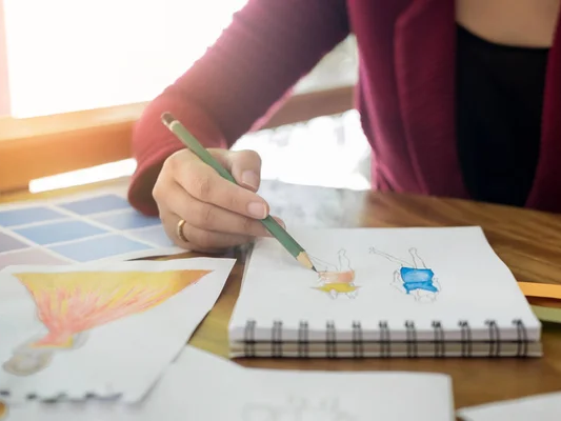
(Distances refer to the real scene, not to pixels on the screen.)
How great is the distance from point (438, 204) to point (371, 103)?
309 mm

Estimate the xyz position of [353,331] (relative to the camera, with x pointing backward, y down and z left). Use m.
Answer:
(-0.46, 0.08, -0.05)

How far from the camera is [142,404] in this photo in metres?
0.40

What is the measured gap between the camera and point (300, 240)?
0.65 metres

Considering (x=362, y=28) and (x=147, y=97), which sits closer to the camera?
(x=362, y=28)

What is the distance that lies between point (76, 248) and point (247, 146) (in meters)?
1.05

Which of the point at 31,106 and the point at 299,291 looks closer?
the point at 299,291

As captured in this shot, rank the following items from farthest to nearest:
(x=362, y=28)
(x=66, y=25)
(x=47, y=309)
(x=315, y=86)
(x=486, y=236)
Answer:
(x=315, y=86) → (x=66, y=25) → (x=362, y=28) → (x=486, y=236) → (x=47, y=309)

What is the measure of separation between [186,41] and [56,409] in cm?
115

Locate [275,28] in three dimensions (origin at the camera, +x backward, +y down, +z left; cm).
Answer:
(-95, -26, 1)

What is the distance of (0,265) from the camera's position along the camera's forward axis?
625mm

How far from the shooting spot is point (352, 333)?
46 cm

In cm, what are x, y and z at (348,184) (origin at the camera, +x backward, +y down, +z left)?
(-186, -7, -19)

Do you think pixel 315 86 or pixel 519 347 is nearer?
pixel 519 347

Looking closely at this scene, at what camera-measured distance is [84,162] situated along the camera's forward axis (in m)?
0.95

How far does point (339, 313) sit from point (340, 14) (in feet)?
2.18

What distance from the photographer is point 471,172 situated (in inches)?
38.8

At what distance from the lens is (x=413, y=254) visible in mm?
612

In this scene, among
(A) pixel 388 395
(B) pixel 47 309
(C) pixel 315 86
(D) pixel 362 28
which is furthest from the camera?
(C) pixel 315 86

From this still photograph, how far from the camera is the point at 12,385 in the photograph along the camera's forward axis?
0.42 m

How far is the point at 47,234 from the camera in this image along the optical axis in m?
0.71

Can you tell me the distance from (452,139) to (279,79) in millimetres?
261

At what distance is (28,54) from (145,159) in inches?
21.8
